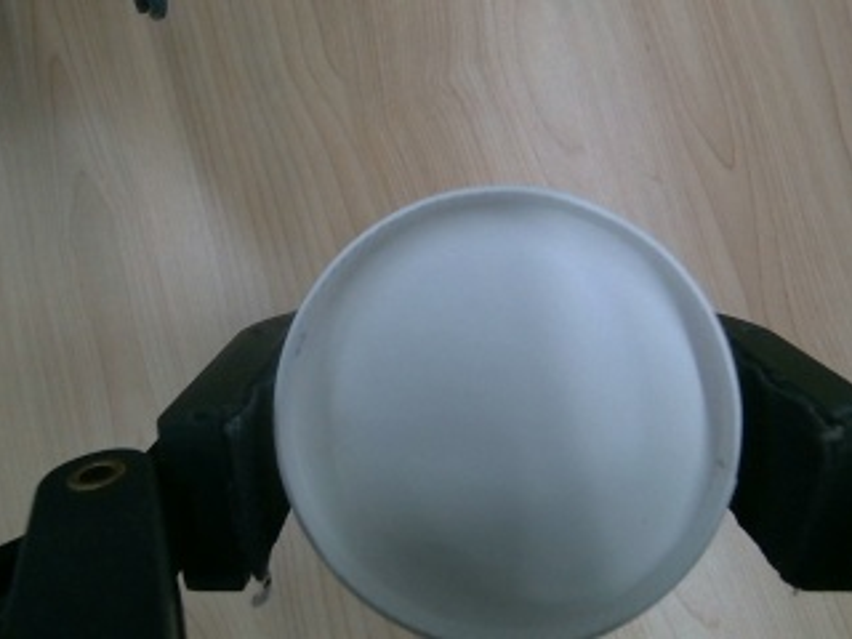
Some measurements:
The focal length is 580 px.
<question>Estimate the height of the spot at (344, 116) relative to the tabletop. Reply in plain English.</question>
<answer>Measured up from the tabletop, the spot at (344, 116) is at 0.0 cm.</answer>
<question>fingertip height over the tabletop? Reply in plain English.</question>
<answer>The tool tip's height over the tabletop is 14.0 cm.</answer>
